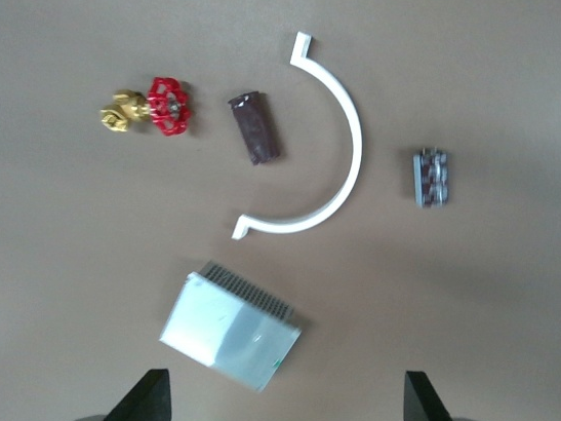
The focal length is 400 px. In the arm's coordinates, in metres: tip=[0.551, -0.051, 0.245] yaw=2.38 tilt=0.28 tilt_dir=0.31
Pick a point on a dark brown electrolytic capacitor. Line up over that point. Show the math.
Dark brown electrolytic capacitor: at (248, 108)
Going straight down, the gripper lands at: (335, 220)
Error right in the picture ~ -0.075 m
Error up in the picture ~ 0.109 m
Picture right, in the arm's axes = (cos(yaw), sin(yaw)) = (cos(2.38), sin(2.38)) = (-0.724, 0.690)
Picture up, in the arm's axes = (-sin(yaw), cos(yaw)) = (-0.690, -0.724)
Move = error right * picture right + error up * picture up = -0.075 * (-0.724, 0.690) + 0.109 * (-0.690, -0.724) = (-0.021, -0.131) m
New position = tip + move = (0.551, -0.051) + (-0.021, -0.131) = (0.530, -0.182) m
Length of the move = sqrt((-0.021)**2 + (-0.131)**2) = 0.133 m
Lined up before the move (within 0.02 m)? 0.133 >= 0.02, so no
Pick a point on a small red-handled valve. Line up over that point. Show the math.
Small red-handled valve: at (163, 106)
Going straight down, the gripper lands at: (335, 220)
Error right in the picture ~ -0.143 m
Error up in the picture ~ 0.112 m
Picture right, in the arm's axes = (cos(yaw), sin(yaw)) = (cos(2.38), sin(2.38)) = (-0.724, 0.690)
Picture up, in the arm's axes = (-sin(yaw), cos(yaw)) = (-0.690, -0.724)
Move = error right * picture right + error up * picture up = -0.143 * (-0.724, 0.690) + 0.112 * (-0.690, -0.724) = (0.026, -0.180) m
New position = tip + move = (0.551, -0.051) + (0.026, -0.180) = (0.577, -0.231) m
Length of the move = sqrt(0.026**2 + (-0.180)**2) = 0.182 m
Lined up before the move (within 0.02 m)? 0.182 >= 0.02, so no
